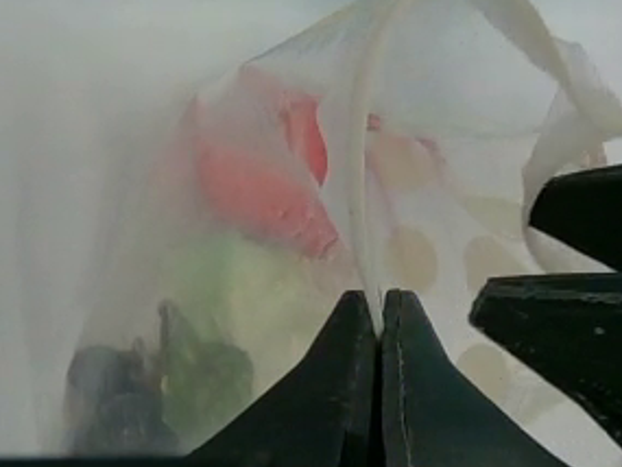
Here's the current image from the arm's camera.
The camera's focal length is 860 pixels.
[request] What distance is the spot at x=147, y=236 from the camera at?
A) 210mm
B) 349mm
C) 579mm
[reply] B
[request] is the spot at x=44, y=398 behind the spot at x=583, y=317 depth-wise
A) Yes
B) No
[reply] A
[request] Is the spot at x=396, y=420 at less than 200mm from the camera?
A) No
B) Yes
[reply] B
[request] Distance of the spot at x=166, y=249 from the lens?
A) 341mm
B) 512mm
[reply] A
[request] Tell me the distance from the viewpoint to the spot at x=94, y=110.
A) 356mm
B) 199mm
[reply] A
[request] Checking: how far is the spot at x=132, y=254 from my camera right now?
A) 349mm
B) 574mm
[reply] A
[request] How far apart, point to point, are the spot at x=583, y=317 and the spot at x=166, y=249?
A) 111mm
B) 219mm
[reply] B
